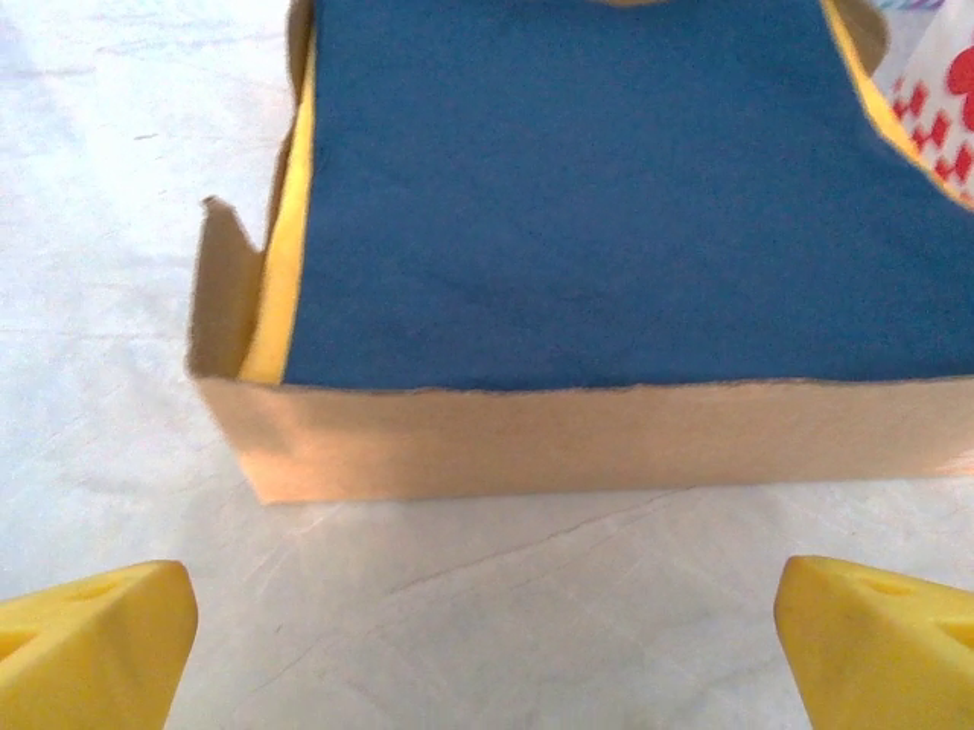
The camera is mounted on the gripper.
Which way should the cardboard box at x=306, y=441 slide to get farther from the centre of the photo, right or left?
Left.

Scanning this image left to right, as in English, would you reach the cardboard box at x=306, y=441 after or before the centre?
Before.

